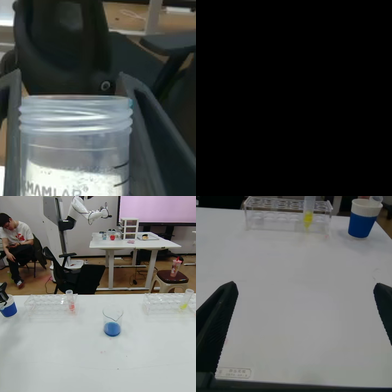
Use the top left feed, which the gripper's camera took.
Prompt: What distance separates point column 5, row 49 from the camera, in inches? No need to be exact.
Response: 70 in

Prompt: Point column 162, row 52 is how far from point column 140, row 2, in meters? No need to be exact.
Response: 2.55 m

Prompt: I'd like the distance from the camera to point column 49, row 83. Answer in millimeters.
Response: 897 mm

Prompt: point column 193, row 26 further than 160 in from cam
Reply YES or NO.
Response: NO

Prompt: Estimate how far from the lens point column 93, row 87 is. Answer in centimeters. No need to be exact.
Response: 78 cm

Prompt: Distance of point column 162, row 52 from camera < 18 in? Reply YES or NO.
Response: NO

